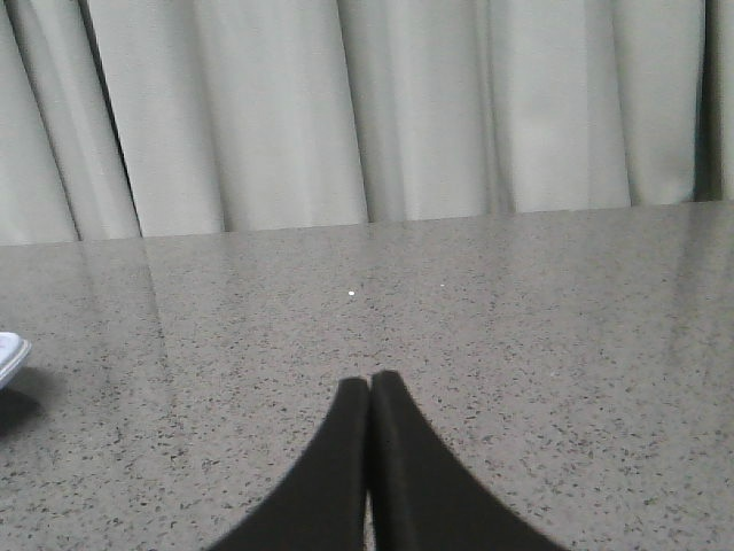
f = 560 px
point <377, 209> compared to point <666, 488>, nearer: Point <666, 488>.
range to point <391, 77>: 60.4 centimetres.
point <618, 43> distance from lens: 57.7 centimetres.
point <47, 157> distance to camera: 63.8 centimetres.
